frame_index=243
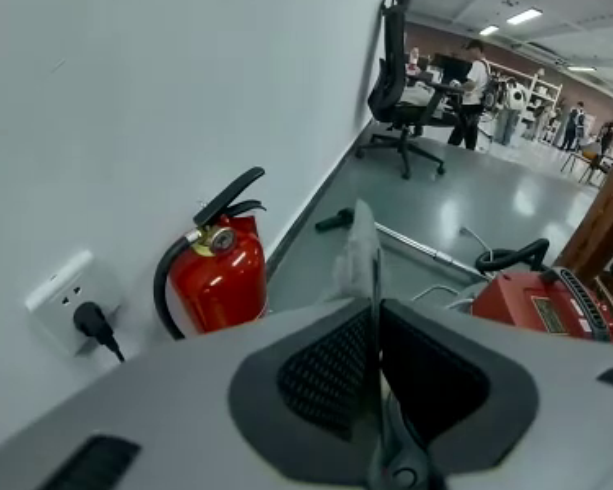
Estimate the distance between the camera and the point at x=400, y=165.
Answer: It's about 1.553 metres away.
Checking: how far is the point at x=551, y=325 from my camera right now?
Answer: Close to 0.213 metres.
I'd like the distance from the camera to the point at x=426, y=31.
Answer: Around 3.704 metres.
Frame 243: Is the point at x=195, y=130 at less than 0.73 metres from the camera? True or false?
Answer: True.
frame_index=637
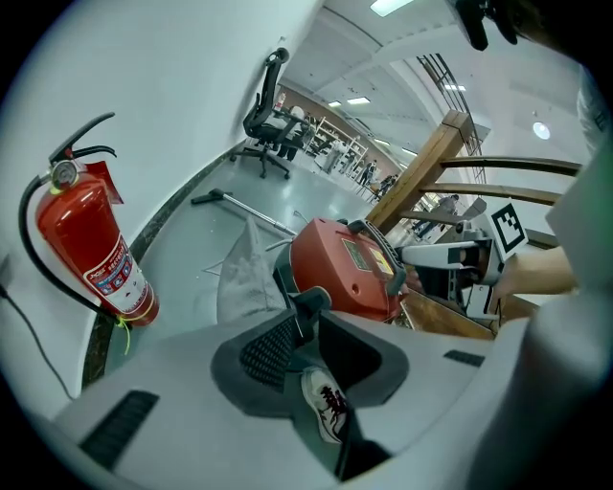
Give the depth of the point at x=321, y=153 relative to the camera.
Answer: Somewhere near 4.933 metres.
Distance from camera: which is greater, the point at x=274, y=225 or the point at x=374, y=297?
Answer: The point at x=274, y=225 is further.
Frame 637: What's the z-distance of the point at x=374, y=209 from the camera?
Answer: Close to 0.983 metres.
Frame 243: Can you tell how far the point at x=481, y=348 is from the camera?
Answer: The point at x=481, y=348 sits about 0.063 metres away.
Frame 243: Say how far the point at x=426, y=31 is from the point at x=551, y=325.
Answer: Looks like 6.366 metres.
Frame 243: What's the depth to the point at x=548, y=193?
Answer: About 1.498 metres from the camera.
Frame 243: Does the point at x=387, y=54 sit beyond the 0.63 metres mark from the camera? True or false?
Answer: True.
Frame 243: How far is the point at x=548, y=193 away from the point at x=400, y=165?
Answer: They're about 1.501 metres apart.
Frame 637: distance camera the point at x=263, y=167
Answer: About 1.256 metres.
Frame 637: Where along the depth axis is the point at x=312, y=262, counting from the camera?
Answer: About 0.180 metres from the camera.
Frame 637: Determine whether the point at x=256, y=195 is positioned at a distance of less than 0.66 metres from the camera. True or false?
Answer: False.
